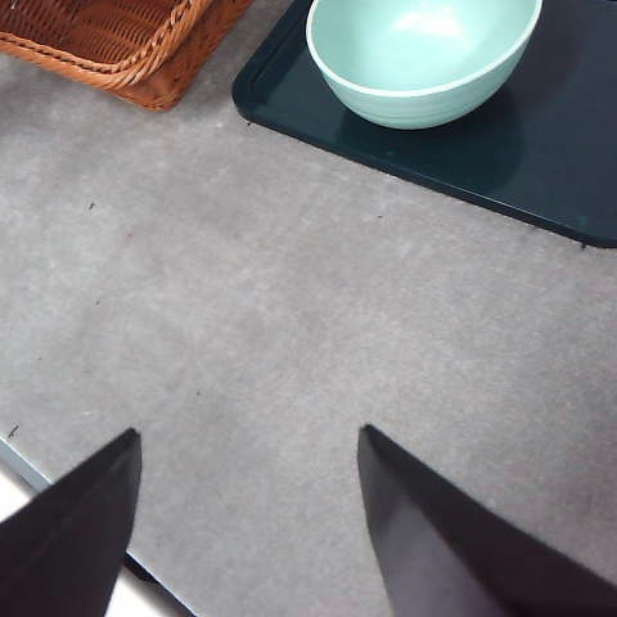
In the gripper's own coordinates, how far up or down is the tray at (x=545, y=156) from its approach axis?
up 3 centimeters
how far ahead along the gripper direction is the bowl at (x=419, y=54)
around 29 centimeters
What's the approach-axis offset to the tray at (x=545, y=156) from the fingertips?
around 22 centimeters
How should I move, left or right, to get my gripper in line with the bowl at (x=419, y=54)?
right
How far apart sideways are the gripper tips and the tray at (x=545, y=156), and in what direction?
right 16 centimeters
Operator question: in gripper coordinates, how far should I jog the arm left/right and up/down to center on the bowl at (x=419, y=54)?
right 11 centimeters, then up 9 centimeters
